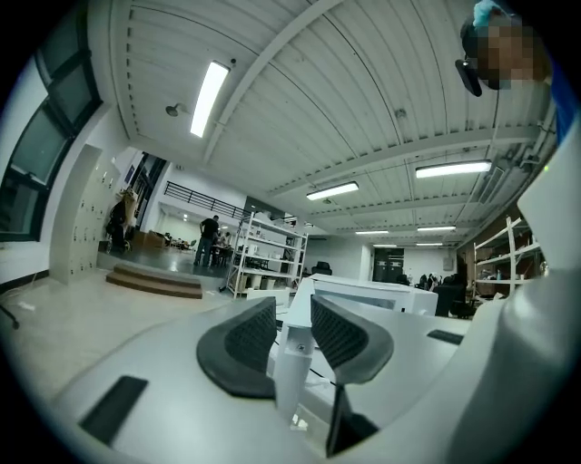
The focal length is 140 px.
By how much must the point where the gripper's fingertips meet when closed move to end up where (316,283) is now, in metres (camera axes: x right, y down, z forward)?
(0.081, 0.125, 0.325)

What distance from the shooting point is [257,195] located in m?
3.481

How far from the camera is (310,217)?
4.459m

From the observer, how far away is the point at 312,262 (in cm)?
534.7

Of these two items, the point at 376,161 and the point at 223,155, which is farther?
the point at 223,155

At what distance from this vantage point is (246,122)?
5.303ft

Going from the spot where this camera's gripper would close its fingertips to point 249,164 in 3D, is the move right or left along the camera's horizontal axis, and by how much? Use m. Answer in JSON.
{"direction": "left", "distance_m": 0.848}

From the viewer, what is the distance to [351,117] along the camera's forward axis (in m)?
1.288

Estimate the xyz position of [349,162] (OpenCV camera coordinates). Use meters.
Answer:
(0.989, -1.115, 2.004)

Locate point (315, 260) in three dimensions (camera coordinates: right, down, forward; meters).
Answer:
(1.012, 1.209, 5.264)

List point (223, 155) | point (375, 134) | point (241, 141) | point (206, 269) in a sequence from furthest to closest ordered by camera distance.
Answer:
point (206, 269)
point (223, 155)
point (241, 141)
point (375, 134)

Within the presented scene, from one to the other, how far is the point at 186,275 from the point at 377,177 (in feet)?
14.141

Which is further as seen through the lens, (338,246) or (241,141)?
(338,246)

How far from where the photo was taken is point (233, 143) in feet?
6.707

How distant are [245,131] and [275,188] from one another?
168.4cm

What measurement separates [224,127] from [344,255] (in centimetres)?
475.4

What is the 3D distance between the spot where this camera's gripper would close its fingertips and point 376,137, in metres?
2.205

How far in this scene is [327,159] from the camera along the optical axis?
2.130 meters

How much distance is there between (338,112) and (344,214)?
9.426 ft

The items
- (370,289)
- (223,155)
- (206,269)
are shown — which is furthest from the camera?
(206,269)

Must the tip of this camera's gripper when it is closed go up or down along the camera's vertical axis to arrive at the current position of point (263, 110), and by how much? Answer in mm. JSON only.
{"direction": "up", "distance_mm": 1607}

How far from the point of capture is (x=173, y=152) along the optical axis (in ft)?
7.119

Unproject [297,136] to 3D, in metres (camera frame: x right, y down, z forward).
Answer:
(0.109, -1.386, 1.773)

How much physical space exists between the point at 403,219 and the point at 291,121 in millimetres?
3997

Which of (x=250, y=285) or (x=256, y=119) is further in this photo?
(x=250, y=285)

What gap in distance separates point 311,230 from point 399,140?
12.550ft

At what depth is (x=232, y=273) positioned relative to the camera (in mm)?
2936
